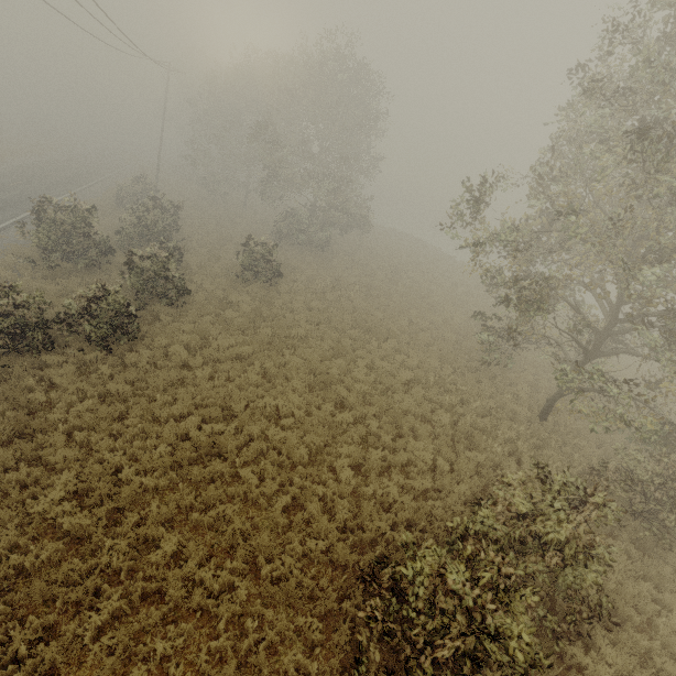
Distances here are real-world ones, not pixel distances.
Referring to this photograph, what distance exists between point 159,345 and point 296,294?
8.59m

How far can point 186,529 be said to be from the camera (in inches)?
309

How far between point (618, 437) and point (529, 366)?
195 inches

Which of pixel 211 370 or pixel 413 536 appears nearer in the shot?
pixel 413 536

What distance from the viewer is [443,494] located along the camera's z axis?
9.77 metres

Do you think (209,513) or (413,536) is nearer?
(209,513)

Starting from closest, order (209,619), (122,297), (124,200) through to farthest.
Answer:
(209,619)
(122,297)
(124,200)

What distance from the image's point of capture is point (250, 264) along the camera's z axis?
65.9ft

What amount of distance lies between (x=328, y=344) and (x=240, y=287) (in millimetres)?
6474

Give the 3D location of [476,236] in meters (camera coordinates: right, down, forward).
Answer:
(4.66, -3.43, 11.77)

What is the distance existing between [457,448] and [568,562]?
5.33 metres

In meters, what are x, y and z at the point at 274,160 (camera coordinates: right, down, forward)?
(-4.67, -13.22, 26.18)

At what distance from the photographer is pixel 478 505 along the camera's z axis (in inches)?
317

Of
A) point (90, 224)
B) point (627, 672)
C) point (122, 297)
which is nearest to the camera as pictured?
point (627, 672)

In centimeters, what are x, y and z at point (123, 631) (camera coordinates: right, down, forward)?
(-356, 489, 593)

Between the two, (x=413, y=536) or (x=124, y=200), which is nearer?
(x=413, y=536)

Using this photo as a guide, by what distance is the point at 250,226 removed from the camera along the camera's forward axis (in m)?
33.9

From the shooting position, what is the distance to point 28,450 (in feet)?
27.9

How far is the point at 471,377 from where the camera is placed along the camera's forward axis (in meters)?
15.4
